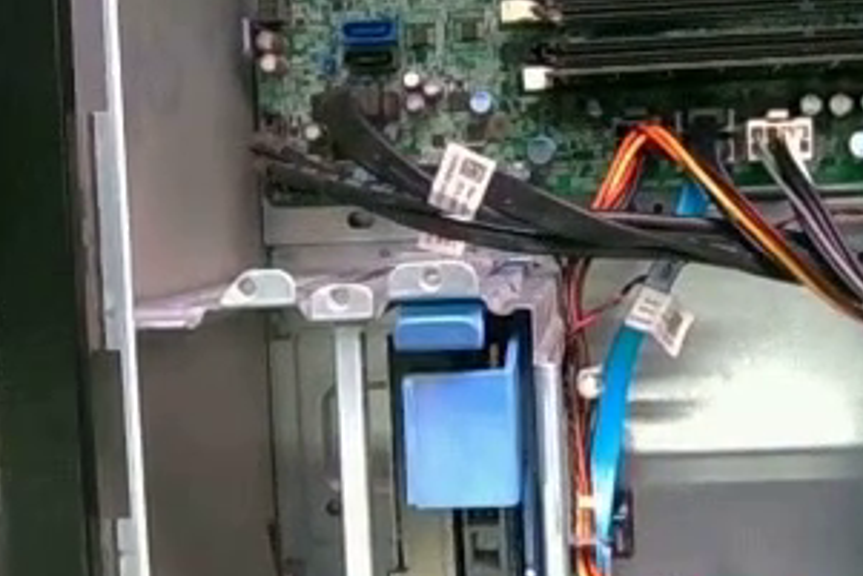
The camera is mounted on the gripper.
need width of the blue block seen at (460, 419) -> 2.2 cm.
